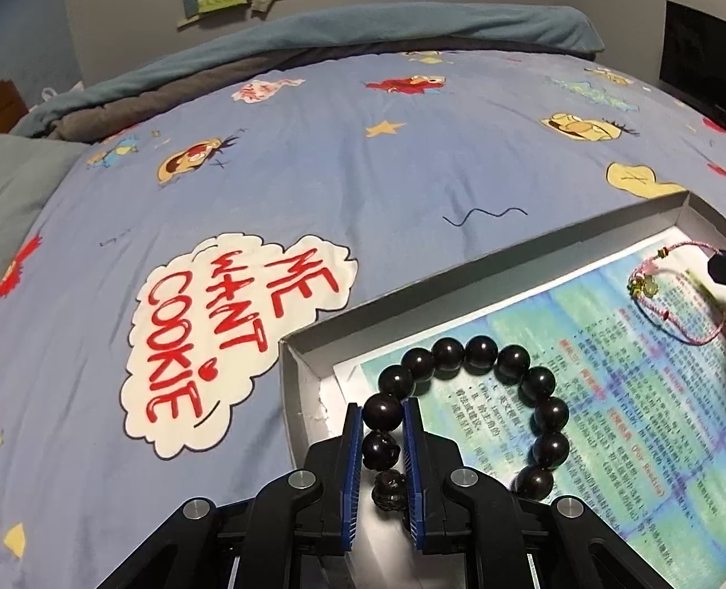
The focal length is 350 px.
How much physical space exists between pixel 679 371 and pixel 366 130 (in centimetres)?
35.3

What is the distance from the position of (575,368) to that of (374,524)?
11.1cm

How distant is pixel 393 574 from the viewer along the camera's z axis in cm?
9.3

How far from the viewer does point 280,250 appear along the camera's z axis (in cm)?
21.9

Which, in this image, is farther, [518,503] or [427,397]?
[427,397]

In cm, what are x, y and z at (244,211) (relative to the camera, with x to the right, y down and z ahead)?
(-9.6, -6.7, 26.2)

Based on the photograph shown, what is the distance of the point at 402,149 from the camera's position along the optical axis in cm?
30.3

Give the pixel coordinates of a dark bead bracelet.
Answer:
[482,352]

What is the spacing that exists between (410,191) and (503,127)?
175 millimetres

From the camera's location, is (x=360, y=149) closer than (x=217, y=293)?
No

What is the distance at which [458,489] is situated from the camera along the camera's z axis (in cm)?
6.4

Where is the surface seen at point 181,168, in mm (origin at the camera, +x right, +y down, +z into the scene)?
(-225, -160, 368)

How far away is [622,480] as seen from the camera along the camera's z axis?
96mm

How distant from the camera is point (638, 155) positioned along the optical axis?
0.272 meters

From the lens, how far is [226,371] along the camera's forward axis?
16.0 centimetres

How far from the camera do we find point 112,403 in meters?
0.154

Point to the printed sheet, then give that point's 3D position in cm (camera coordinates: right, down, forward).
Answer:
(665,423), at (13.9, 5.6, 10.5)

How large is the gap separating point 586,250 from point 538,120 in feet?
0.883

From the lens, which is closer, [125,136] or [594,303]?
[594,303]
